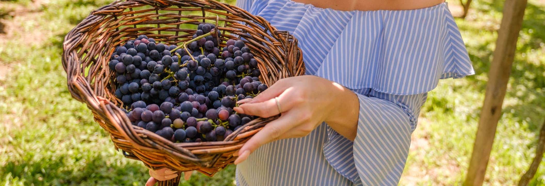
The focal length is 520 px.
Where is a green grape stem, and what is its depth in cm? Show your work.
Position in the image: (192, 41)
Edge pixels: (170, 51), (215, 30)
Apparent span = √((215 − 170)² + (51 − 30)²) = 50 px
True span ≈ 7.0 cm
Depth = focal length × true span / apparent span = 520 × 7.0 / 50 = 72.8 cm
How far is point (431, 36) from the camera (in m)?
0.752
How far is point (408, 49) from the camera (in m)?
0.747
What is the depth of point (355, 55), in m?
0.760
